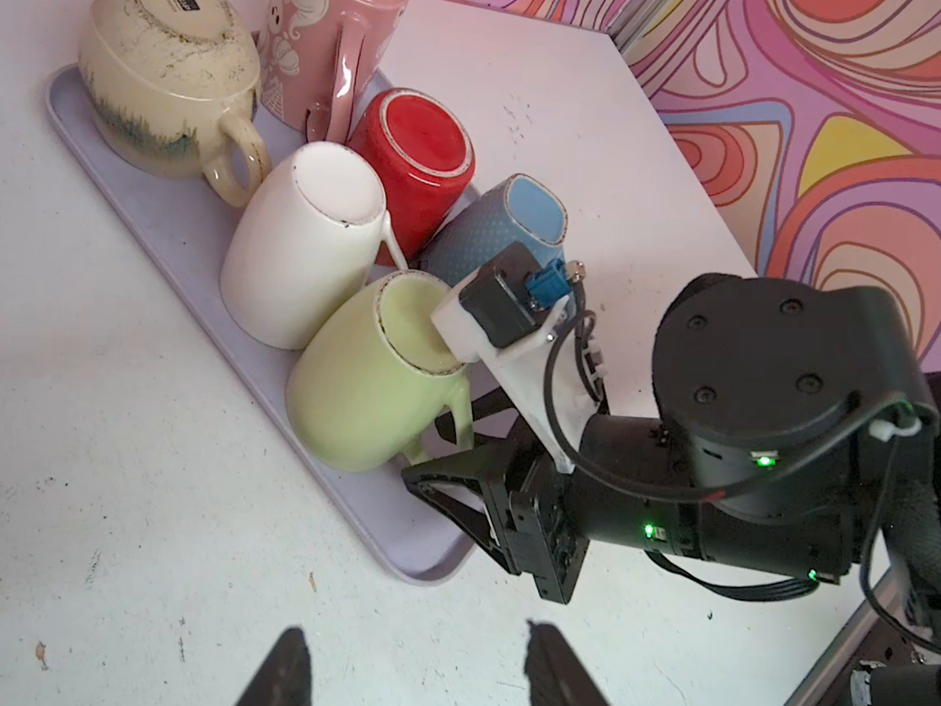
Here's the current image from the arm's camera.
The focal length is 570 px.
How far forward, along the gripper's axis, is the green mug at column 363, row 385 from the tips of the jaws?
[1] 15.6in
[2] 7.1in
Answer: [2] 7.1in
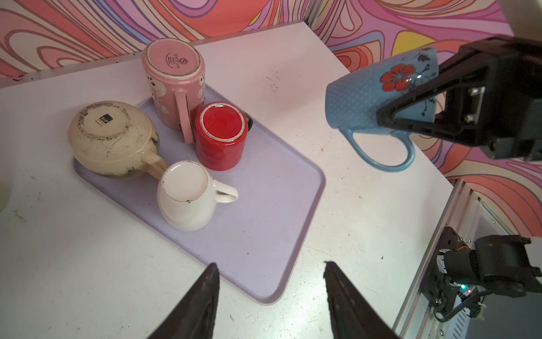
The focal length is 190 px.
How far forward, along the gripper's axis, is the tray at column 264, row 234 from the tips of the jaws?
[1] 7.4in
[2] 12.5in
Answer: [1] 7.4in
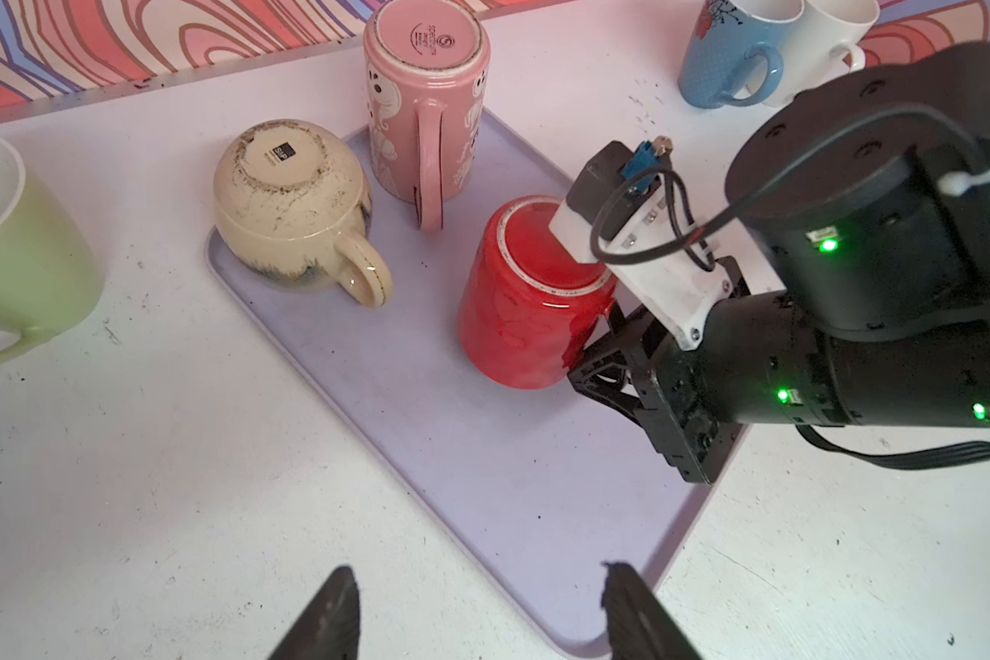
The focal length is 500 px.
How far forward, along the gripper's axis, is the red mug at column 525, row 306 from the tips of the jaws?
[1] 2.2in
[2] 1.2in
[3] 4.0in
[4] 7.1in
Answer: [4] 7.1in
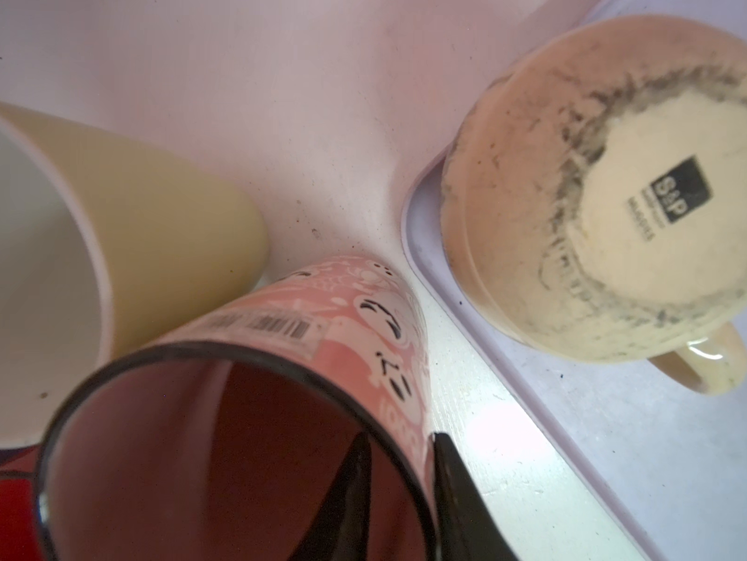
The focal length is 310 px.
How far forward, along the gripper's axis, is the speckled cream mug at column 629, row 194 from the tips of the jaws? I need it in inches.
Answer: 0.4in
